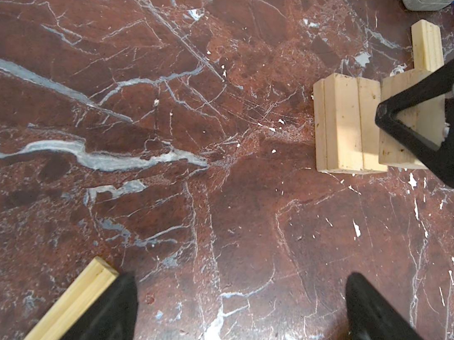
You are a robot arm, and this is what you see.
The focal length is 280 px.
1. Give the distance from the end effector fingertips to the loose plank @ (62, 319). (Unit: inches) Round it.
5 inches.
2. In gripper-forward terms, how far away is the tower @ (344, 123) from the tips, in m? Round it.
0.14 meters.
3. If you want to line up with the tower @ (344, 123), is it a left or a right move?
Right.
